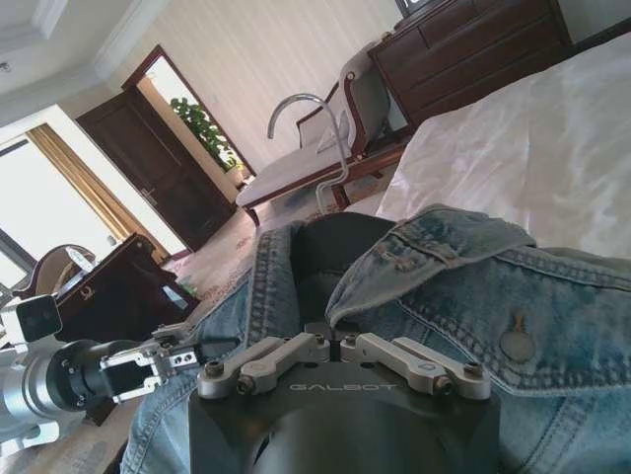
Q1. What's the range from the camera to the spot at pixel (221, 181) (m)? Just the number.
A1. 5.43

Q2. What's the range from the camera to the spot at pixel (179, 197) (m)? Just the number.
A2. 4.92

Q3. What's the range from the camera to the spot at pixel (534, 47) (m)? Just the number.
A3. 2.45

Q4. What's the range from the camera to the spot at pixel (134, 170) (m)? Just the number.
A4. 4.57

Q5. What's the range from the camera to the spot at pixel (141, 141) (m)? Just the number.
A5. 4.70

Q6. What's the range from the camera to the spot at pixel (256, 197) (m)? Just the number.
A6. 4.00

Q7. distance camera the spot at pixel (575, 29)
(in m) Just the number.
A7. 2.63

